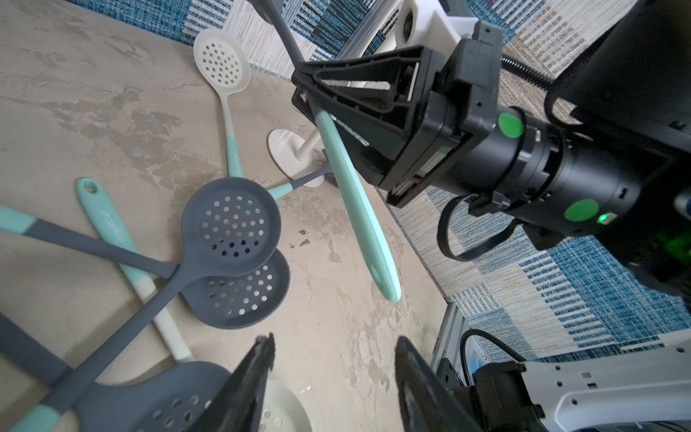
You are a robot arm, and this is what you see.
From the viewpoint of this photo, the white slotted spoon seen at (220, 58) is 44 centimetres away.
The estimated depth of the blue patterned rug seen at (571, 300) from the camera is 53 centimetres.
